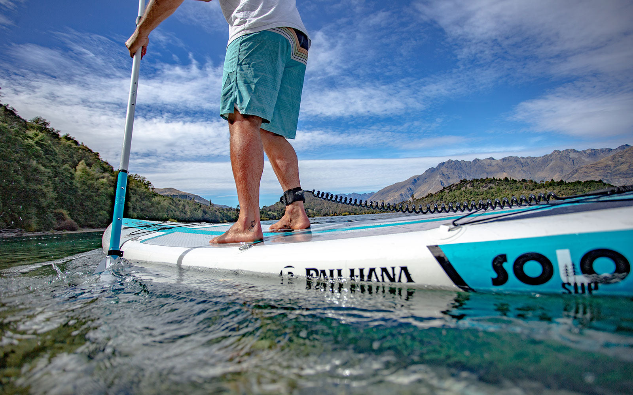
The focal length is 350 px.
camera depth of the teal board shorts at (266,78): 1.3 m
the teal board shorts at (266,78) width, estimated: 0.4 m
